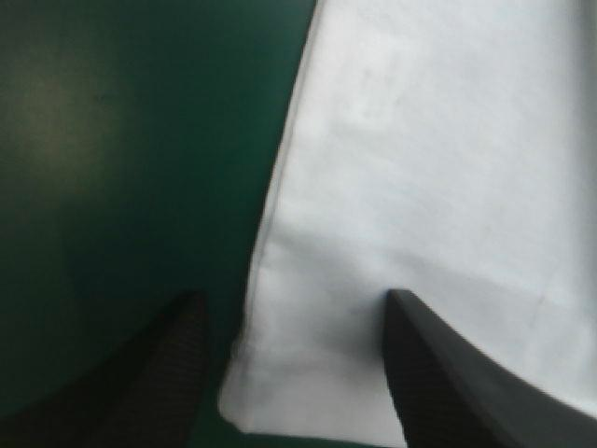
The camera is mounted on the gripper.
<question>In this photo, does the spot at 207,383 lie less than 20 cm from the point the shot was taken from?</question>
<answer>Yes</answer>
<question>Of the spot at 130,375 and the spot at 415,23, which has the smaller depth?</question>
<answer>spot at 130,375</answer>
<question>I need the actual distance from the spot at 207,383 to the spot at 261,48, not the on-screen one. Measure in centimetres. No need to be exact.</question>
<answer>9</answer>
